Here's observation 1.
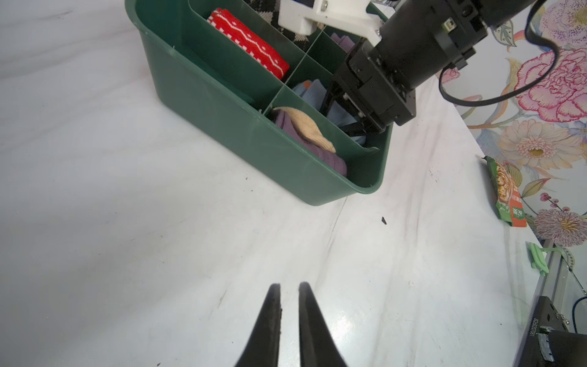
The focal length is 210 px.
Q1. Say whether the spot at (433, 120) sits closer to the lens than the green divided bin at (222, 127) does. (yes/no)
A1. No

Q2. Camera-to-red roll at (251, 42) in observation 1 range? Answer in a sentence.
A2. Judging by eye, the red roll at (251, 42) in observation 1 is 21.3 cm from the camera.

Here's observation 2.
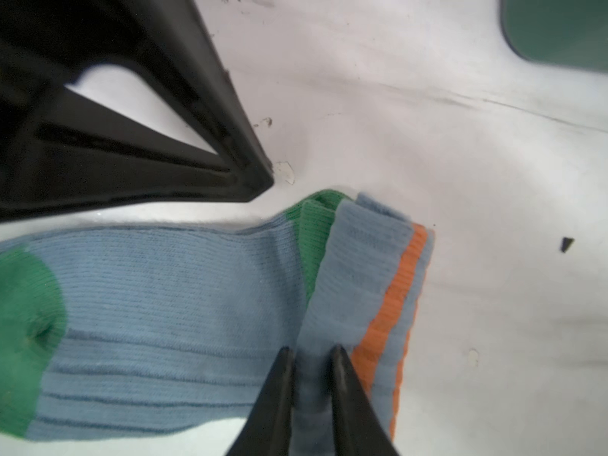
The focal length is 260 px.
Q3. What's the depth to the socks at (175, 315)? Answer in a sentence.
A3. The camera is separated from the socks at (175, 315) by 11.5 cm.

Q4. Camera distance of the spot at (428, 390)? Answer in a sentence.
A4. The camera is separated from the spot at (428, 390) by 13.7 cm.

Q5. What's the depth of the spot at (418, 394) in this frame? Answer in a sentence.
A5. Judging by eye, the spot at (418, 394) is 13.6 cm from the camera.

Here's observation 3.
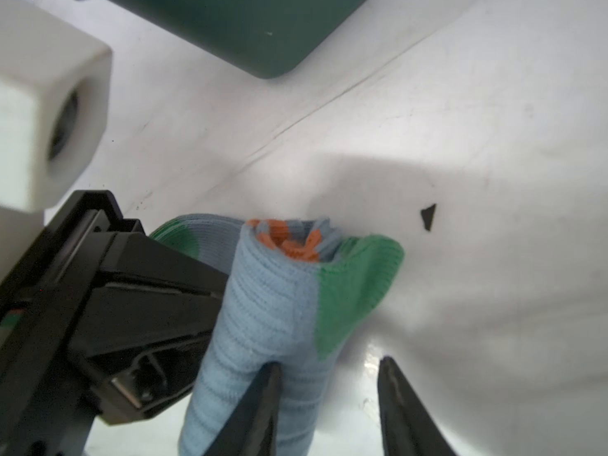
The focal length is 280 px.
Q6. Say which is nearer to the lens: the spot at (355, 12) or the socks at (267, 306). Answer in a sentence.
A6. Between the spot at (355, 12) and the socks at (267, 306), the one closer to the camera is the socks at (267, 306).

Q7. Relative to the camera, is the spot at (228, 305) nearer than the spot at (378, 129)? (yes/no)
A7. Yes

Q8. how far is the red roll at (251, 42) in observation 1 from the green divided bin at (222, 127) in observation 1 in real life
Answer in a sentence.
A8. The distance of the green divided bin at (222, 127) in observation 1 from the red roll at (251, 42) in observation 1 is about 9.3 cm.

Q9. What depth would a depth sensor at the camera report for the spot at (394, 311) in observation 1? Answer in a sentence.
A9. Relative to the camera, the spot at (394, 311) in observation 1 sits at a depth of 24.6 cm.

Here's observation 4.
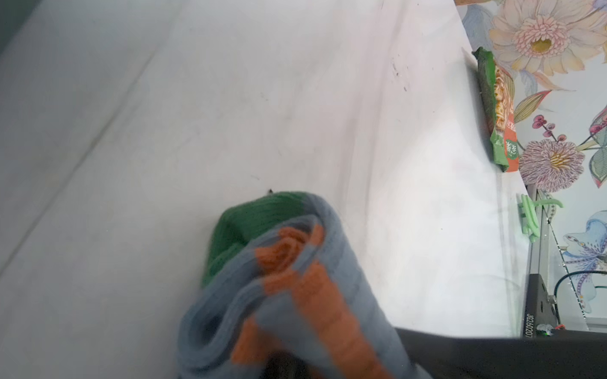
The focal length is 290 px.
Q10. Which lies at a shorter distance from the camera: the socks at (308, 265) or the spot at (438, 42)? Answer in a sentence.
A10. Between the socks at (308, 265) and the spot at (438, 42), the one closer to the camera is the socks at (308, 265).

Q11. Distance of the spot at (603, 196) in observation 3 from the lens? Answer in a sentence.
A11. The spot at (603, 196) in observation 3 appears at a camera distance of 7.6 cm.

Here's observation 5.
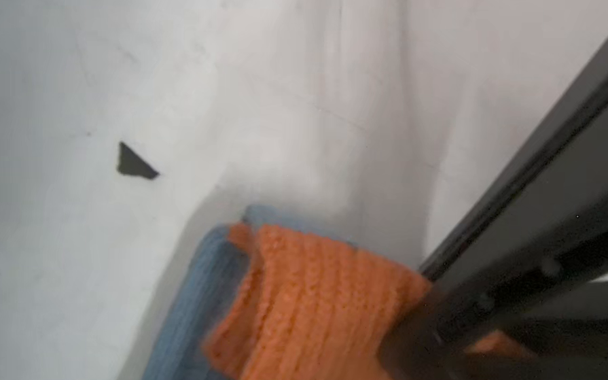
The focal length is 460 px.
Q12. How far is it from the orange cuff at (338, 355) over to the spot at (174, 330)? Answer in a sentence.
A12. Measured point to point, the orange cuff at (338, 355) and the spot at (174, 330) are 3.6 cm apart.

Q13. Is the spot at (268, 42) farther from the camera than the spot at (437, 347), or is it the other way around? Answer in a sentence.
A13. In terms of distance to the camera, between the spot at (268, 42) and the spot at (437, 347) the larger belongs to the spot at (268, 42).

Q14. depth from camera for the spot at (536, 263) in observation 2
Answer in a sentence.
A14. The camera's distance to the spot at (536, 263) in observation 2 comes out to 14.1 cm.

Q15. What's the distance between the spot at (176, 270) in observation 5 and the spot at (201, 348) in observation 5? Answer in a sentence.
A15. The real-world distance between the spot at (176, 270) in observation 5 and the spot at (201, 348) in observation 5 is approximately 1.7 cm.

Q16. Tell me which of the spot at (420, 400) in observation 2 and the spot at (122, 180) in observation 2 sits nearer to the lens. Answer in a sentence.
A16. Of the spot at (420, 400) in observation 2 and the spot at (122, 180) in observation 2, the lower depth value goes to the spot at (122, 180) in observation 2.

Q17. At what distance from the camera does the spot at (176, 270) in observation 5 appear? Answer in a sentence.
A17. Judging by eye, the spot at (176, 270) in observation 5 is 10.6 cm from the camera.

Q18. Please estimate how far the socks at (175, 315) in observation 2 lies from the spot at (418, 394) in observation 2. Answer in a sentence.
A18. The estimated distance from the spot at (418, 394) in observation 2 to the socks at (175, 315) in observation 2 is 12.7 cm.

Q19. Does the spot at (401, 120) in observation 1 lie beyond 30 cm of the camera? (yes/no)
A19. No

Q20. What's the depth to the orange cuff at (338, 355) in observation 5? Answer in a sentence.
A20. The camera is separated from the orange cuff at (338, 355) in observation 5 by 8.8 cm.

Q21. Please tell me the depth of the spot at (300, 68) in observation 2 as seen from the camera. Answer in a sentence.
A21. The scene depth at the spot at (300, 68) in observation 2 is 12.5 cm.

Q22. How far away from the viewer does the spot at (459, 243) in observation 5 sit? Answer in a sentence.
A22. The spot at (459, 243) in observation 5 lies at roughly 8.8 cm from the camera.

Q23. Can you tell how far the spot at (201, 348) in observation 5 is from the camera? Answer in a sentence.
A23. In camera coordinates, the spot at (201, 348) in observation 5 has a depth of 9.8 cm.

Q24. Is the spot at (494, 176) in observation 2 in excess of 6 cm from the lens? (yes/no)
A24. Yes

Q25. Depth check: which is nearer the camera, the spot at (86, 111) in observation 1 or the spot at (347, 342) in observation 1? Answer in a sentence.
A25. From the camera's viewpoint, the closer of the spot at (86, 111) in observation 1 and the spot at (347, 342) in observation 1 is the spot at (86, 111) in observation 1.

